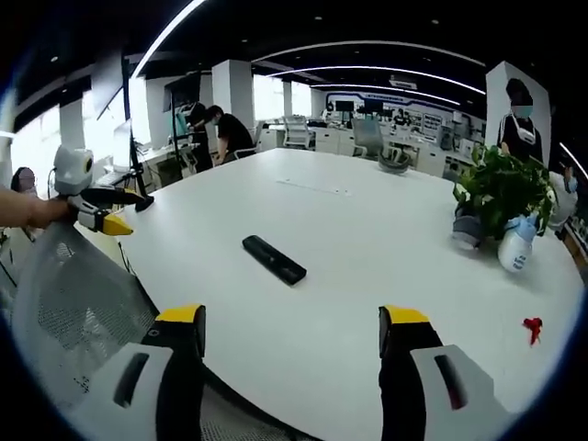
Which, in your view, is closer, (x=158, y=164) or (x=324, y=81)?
(x=158, y=164)

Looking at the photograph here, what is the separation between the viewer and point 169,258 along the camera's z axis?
0.36 m

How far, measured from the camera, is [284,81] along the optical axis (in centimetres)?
493.7

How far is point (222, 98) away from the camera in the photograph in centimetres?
364.1

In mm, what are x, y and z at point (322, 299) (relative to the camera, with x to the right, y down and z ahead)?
(47, 121, 281)

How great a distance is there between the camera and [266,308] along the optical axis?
269 mm

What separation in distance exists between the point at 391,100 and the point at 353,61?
187.9cm

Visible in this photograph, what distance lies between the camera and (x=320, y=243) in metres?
0.40

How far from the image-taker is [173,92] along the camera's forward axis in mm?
1395

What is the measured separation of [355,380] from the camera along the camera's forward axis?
166 mm

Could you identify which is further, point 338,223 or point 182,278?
point 338,223

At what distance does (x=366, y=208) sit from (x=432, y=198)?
0.33 meters

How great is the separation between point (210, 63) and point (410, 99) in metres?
5.53

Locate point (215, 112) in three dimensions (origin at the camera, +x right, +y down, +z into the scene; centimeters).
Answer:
(-99.1, -140.6, 208.5)

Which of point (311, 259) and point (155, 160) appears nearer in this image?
point (311, 259)

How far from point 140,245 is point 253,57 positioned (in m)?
5.00

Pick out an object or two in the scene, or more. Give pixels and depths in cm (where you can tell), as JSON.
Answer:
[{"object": "remote", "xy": [274, 259], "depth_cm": 33.9}, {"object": "grey mesh chair", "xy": [73, 303]}]

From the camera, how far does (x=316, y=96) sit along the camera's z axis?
5428mm
